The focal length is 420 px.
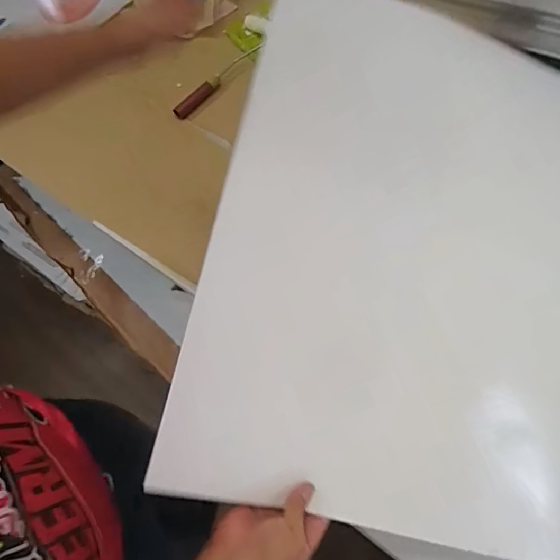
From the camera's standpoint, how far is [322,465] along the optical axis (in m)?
0.490

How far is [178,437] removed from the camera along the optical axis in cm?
46.1

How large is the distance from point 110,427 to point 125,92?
0.641 meters

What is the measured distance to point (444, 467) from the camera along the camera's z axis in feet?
1.557

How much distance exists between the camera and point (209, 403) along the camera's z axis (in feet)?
1.590

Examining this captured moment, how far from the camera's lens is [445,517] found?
458 millimetres

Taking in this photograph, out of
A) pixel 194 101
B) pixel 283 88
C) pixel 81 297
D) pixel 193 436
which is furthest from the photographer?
pixel 81 297

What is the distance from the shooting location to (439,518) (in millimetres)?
457

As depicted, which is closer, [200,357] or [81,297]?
[200,357]

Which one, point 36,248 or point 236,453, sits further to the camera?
point 36,248

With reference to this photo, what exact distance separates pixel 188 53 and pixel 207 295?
68.1 cm

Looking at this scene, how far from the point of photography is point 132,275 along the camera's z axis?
1.206 m

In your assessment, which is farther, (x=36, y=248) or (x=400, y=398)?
(x=36, y=248)

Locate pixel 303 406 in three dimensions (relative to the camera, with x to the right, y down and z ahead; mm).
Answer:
(27, 143, 513)

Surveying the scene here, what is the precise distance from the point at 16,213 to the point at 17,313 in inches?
13.49

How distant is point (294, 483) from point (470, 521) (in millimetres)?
181

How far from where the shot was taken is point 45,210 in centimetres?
131.4

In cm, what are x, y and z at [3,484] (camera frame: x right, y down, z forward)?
(-18.3, 13.3, 29.7)

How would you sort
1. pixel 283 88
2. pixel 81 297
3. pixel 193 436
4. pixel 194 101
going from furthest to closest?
pixel 81 297, pixel 194 101, pixel 283 88, pixel 193 436

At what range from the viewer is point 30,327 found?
1.414 m

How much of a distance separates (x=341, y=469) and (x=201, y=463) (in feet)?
0.499

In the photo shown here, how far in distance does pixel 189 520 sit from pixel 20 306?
3.687 feet

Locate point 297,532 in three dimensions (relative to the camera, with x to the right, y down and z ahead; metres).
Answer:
(0.016, 0.240, 0.441)
